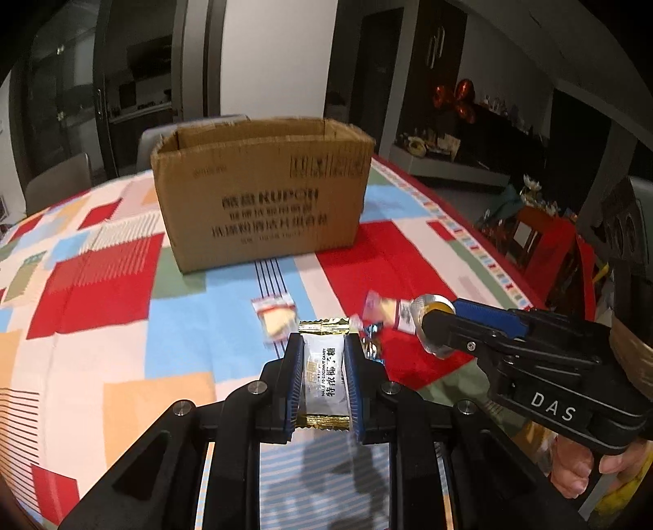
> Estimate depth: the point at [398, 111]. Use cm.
211.1 cm
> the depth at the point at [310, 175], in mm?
244 mm
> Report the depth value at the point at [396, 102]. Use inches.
82.2 in
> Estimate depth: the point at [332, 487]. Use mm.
141 mm
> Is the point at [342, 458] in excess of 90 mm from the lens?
yep
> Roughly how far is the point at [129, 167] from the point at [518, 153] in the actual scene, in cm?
545.3 cm
